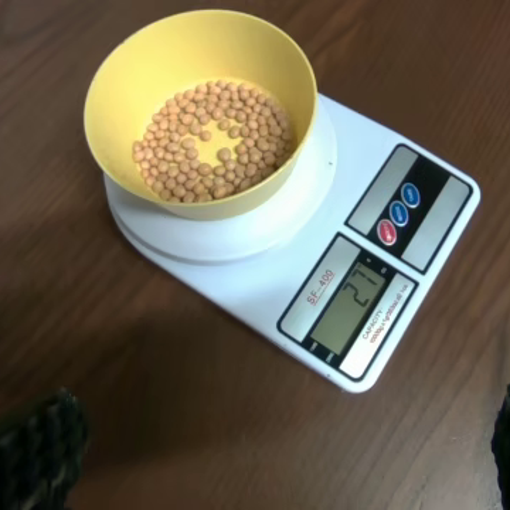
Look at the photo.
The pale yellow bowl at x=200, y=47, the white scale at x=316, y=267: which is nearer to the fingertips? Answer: the white scale
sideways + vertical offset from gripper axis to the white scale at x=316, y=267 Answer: right: 0.013 m, down: 0.050 m
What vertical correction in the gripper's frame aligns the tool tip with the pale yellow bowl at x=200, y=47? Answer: up: 0.063 m
